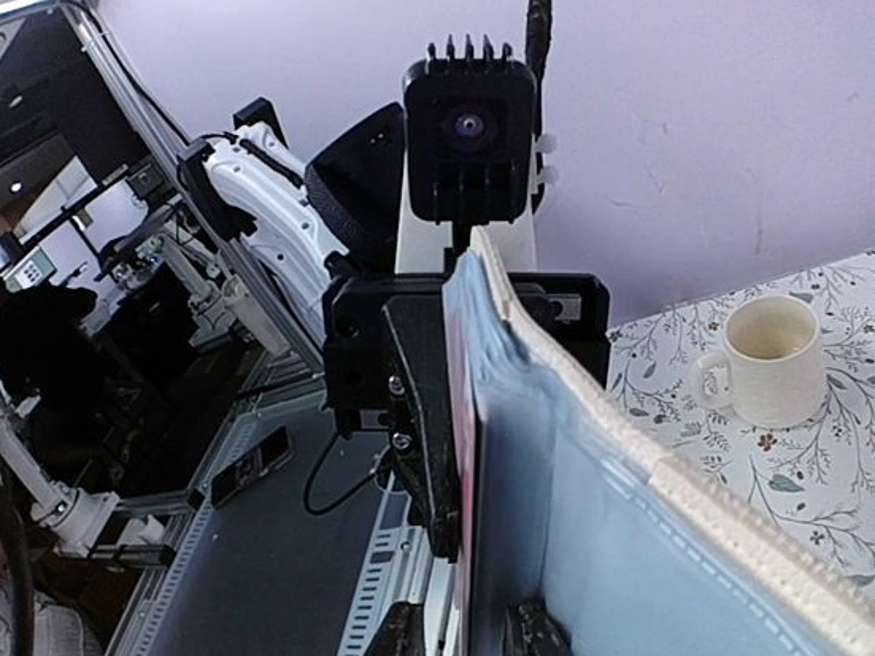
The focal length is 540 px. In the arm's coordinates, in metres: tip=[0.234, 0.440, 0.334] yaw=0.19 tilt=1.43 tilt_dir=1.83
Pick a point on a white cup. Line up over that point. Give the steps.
White cup: at (769, 380)
Going straight down, the gripper lands at: (463, 622)
Error right in the picture ~ 0.171 m
Error up in the picture ~ 0.270 m
Picture right, in the arm's axes = (cos(yaw), sin(yaw)) = (cos(0.19), sin(0.19)) = (0.982, 0.189)
Picture up, in the arm's axes = (-sin(yaw), cos(yaw)) = (-0.189, 0.982)
Move = error right * picture right + error up * picture up = 0.171 * (0.982, 0.189) + 0.270 * (-0.189, 0.982) = (0.117, 0.297) m
New position = tip + move = (0.234, 0.440) + (0.117, 0.297) = (0.351, 0.737) m
Length of the move = sqrt(0.117**2 + 0.297**2) = 0.319 m
Lined up already (within 0.02 m)? 0.319 >= 0.02, so no
